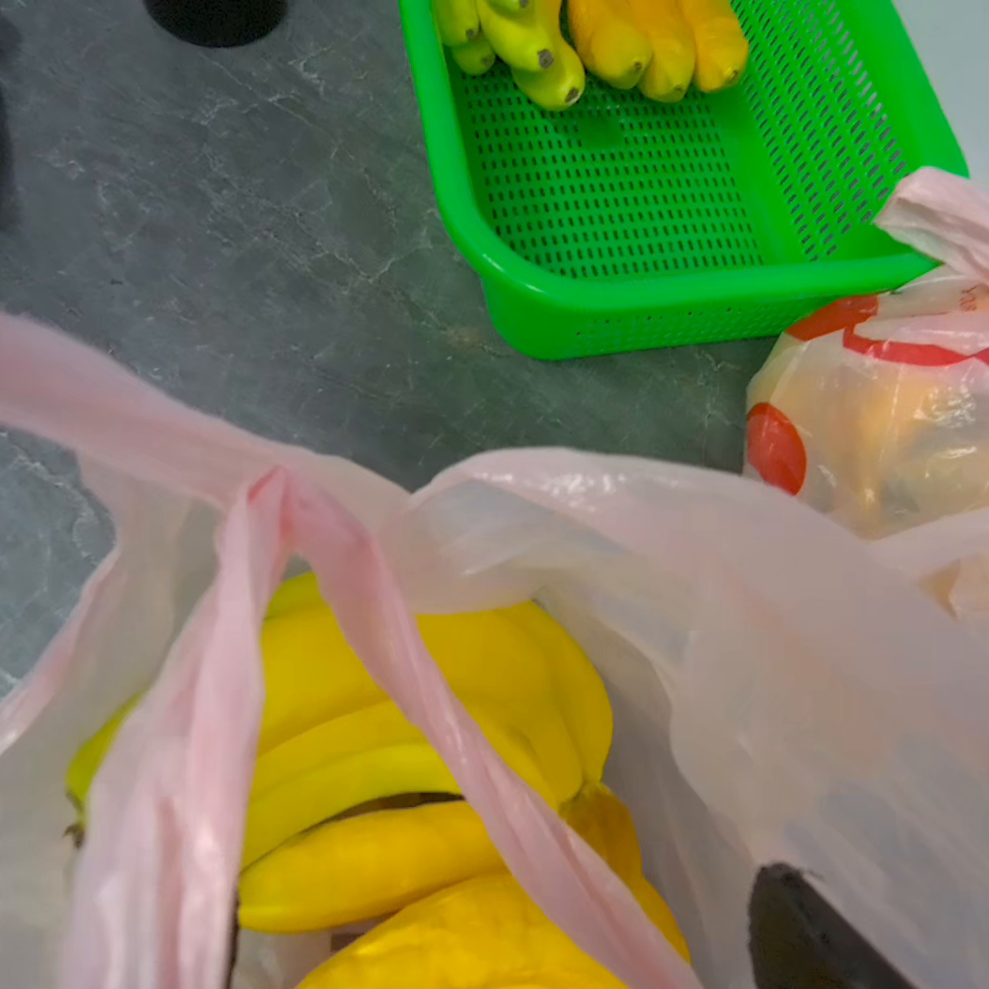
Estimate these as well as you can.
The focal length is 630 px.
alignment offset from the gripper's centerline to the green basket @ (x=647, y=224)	3.8 inches to the right and 3.2 inches up
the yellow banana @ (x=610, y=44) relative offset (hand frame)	2.7 inches to the right, 6.6 inches up and 15.4 inches forward
